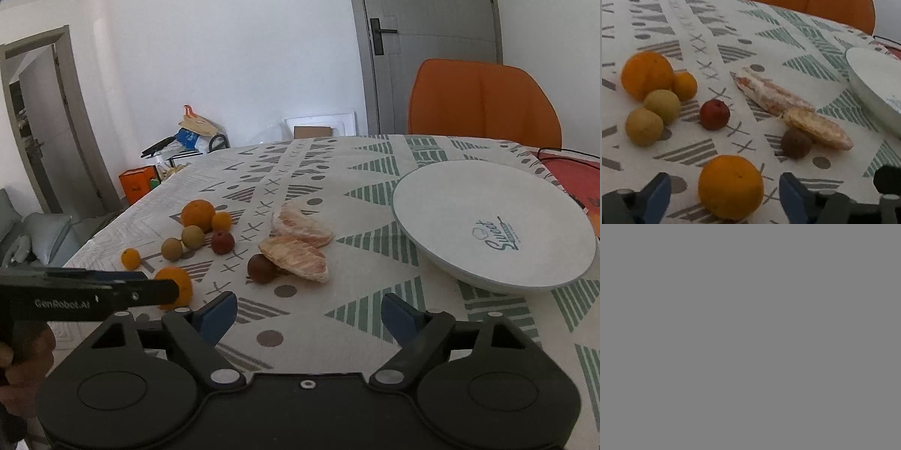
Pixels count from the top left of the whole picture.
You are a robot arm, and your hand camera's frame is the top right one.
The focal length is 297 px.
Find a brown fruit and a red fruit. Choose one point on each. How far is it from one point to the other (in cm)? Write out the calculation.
Brown fruit: at (796, 143), depth ≈ 22.6 cm
Red fruit: at (714, 114), depth ≈ 22.9 cm
Gap across the image ≈ 6.7 cm
Depth gap = 22.9 - 22.6 = 0.3 cm
Straight-line distance = √(gap across the image² + depth gap²) = √(6.7² + 0.3²) = 6.7 cm
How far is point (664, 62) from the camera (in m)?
0.237
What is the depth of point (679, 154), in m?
0.205
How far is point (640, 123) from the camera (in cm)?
19.2
